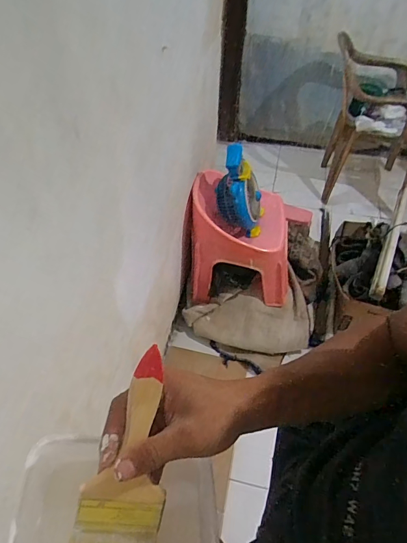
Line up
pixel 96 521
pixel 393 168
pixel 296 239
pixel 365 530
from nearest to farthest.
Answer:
pixel 96 521 → pixel 365 530 → pixel 296 239 → pixel 393 168

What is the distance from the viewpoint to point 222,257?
136.7cm

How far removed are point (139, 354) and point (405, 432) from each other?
81.0 cm

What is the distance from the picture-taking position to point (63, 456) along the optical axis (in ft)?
1.205

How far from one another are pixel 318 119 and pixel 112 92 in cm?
133.7

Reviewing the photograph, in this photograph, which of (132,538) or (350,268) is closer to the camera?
(132,538)

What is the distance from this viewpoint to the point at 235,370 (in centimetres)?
145.5

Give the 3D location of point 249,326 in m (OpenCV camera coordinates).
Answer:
(0.178, 0.212, 1.499)

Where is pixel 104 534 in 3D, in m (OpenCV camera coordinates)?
(-0.076, 0.201, 0.291)

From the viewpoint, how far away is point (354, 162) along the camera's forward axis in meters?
2.270

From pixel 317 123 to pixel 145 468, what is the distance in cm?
238.5

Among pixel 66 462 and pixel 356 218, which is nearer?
pixel 66 462

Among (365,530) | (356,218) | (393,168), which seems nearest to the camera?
(365,530)

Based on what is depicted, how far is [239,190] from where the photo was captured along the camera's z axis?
1.341m

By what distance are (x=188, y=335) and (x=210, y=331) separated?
3.67 inches

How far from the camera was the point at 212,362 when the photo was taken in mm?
1513

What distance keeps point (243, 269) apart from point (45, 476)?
112.0cm

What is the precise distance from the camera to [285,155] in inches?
91.81

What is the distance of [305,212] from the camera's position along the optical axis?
194.2cm

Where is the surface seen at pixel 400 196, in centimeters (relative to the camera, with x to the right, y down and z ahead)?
(75.6, -28.5, 153.7)

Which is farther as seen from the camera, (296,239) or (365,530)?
(296,239)

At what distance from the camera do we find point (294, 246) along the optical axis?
1585mm
